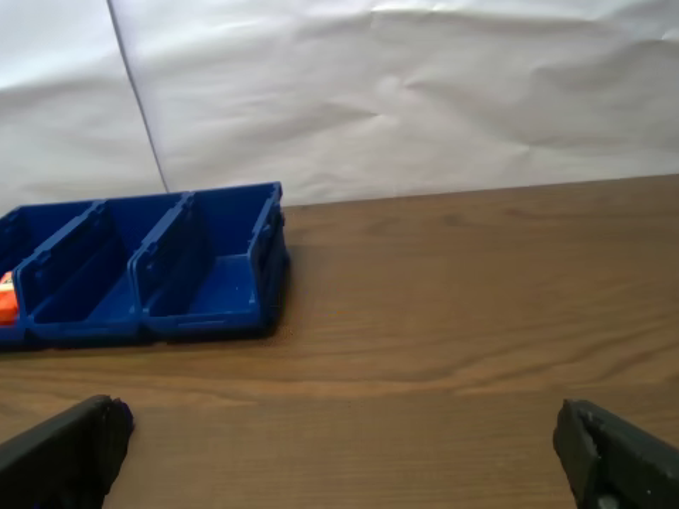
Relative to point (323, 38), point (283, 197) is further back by 97mm.
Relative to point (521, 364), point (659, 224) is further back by 149mm.
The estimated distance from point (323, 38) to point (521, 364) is 403mm.
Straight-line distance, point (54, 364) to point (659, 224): 604mm.
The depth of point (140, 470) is 293mm.
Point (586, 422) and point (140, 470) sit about 289mm from each other.
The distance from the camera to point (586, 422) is 87mm.
